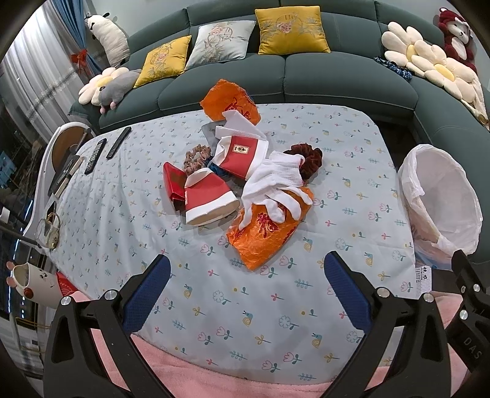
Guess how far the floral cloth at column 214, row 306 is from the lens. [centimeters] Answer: Depth: 23.1 centimeters.
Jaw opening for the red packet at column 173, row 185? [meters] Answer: I'd put it at 0.036 meters.
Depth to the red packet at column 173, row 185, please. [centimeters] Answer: Depth: 31.4 centimeters.
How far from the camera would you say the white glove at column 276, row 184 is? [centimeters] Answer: It's 26.4 centimeters away.
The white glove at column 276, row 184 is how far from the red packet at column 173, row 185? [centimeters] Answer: ~17.7 centimeters
